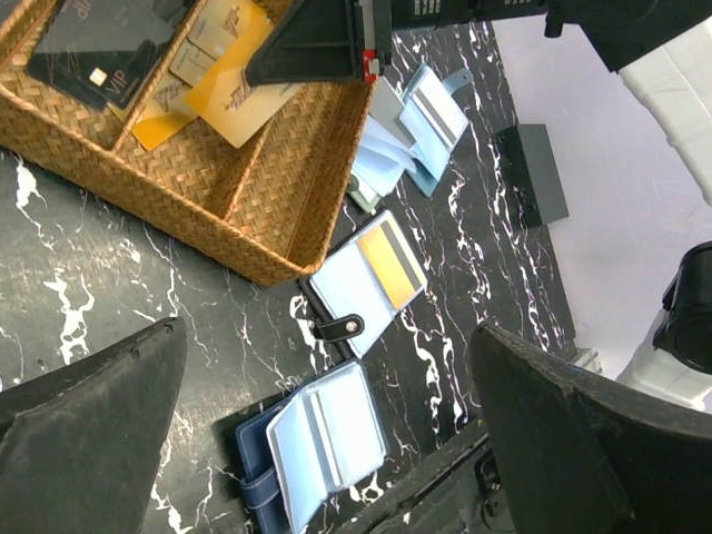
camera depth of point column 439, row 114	24 inches
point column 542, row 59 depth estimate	31 inches
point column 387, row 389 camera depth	20 inches
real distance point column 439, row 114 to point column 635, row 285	17 inches
